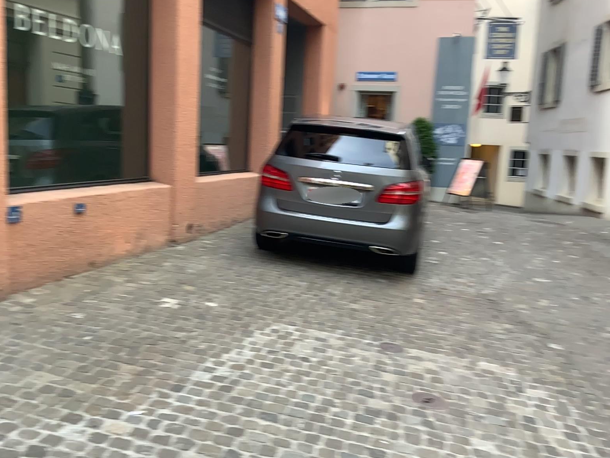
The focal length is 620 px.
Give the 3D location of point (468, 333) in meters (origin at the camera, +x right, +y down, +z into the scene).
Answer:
(1.25, 0.80, 4.84)

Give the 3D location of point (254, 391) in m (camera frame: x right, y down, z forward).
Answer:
(-0.27, 0.86, 3.28)

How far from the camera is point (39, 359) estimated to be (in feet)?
10.7

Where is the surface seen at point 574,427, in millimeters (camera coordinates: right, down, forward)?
(1460, 1075, 3463)

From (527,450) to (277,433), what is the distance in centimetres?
124

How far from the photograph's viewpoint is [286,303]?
16.2 feet

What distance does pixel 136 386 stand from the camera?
3148 mm

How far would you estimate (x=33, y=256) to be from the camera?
4.39 meters

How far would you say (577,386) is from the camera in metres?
4.07

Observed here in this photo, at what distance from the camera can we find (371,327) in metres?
4.67

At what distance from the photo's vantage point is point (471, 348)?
4510mm

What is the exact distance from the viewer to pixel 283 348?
13.1ft

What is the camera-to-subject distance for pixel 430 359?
4160mm
